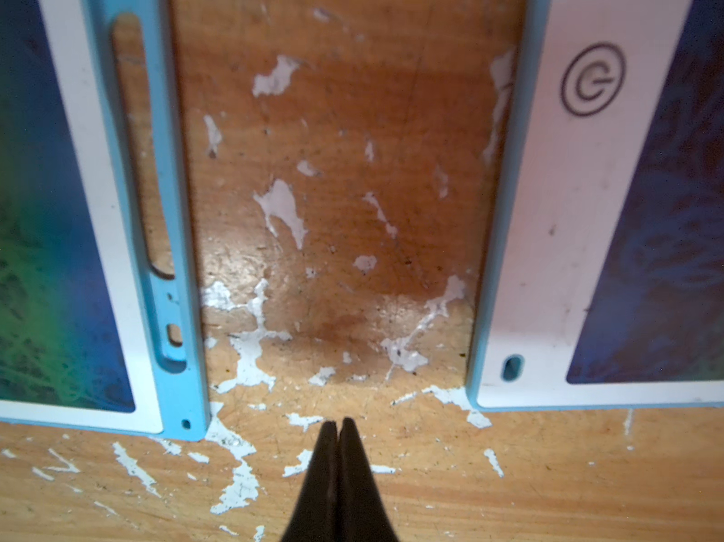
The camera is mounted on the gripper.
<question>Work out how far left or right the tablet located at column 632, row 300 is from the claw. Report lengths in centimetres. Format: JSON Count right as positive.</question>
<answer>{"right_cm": 8.4}</answer>
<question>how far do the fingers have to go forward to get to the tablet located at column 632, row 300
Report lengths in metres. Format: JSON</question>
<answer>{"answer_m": 0.013}</answer>
